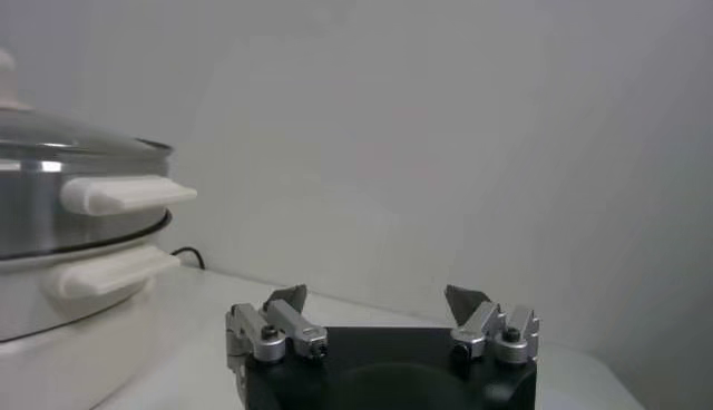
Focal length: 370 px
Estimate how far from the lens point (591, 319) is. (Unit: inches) approx. 20.8 inches
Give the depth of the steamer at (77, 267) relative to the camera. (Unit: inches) approx. 9.8 inches
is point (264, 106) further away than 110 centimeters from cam no
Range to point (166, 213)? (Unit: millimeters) approx. 376 millimeters
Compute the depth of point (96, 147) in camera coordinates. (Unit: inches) approx. 10.2 inches
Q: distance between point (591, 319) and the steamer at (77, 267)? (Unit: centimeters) approx. 61.2 centimeters
